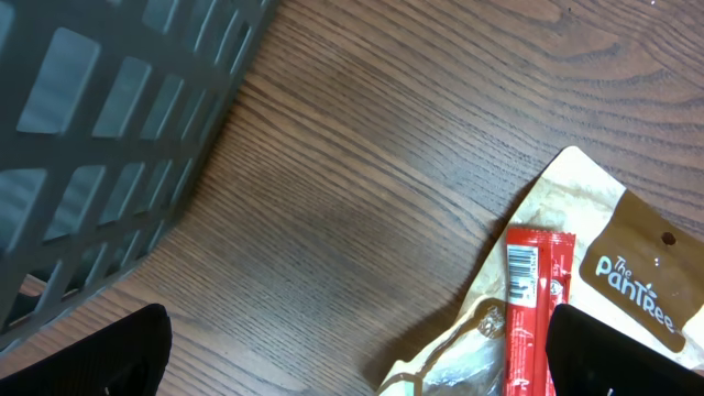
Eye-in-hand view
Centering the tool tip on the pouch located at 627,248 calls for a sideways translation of six inches to the right.
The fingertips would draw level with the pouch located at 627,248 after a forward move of four inches.
